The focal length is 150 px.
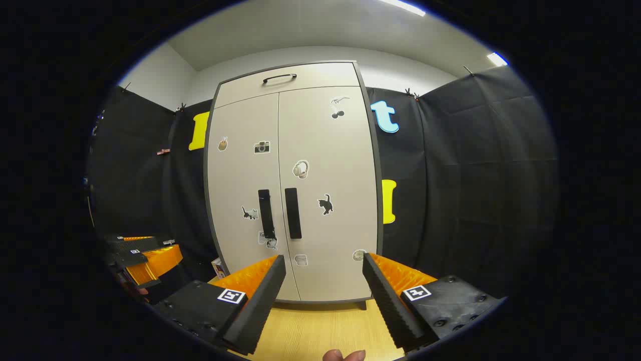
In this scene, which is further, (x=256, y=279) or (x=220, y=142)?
(x=220, y=142)

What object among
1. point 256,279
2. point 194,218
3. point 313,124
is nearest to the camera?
point 256,279

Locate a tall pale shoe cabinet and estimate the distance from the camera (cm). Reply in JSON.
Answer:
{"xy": [320, 146], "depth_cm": 37.0}

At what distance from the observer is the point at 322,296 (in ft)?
1.300

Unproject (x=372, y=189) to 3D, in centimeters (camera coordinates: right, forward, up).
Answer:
(13.2, 37.5, 0.8)

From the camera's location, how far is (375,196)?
37.6 centimetres

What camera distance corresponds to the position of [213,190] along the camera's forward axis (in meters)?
0.382

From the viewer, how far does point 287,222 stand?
1.259 ft

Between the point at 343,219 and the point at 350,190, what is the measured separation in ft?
0.277

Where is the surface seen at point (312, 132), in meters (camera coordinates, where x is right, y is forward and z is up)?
(-0.021, 0.367, 0.177)

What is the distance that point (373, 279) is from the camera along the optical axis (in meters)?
0.097

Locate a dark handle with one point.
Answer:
(279, 77)

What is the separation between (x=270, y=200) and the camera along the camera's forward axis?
0.378m

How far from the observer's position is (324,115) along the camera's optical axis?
0.362m

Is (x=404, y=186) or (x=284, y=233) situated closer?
(x=284, y=233)

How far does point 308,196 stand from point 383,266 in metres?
0.294

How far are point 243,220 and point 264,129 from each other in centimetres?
29.9

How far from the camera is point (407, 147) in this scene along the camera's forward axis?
2.596 ft

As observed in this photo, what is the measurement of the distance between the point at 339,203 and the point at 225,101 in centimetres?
57.5
